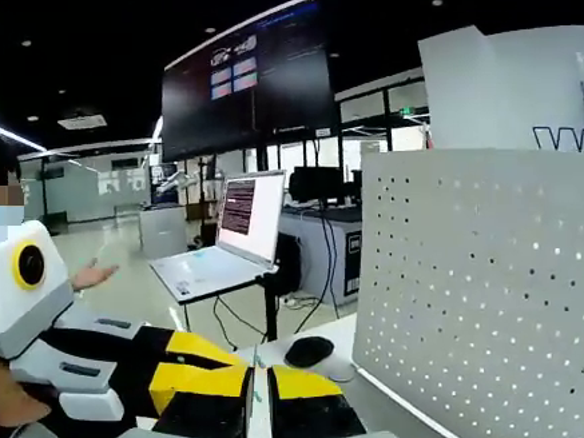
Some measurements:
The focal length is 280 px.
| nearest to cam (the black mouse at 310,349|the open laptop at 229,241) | black mouse |
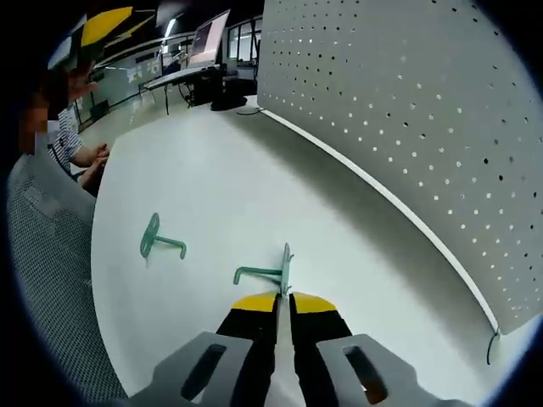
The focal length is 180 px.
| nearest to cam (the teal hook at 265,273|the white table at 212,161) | teal hook |
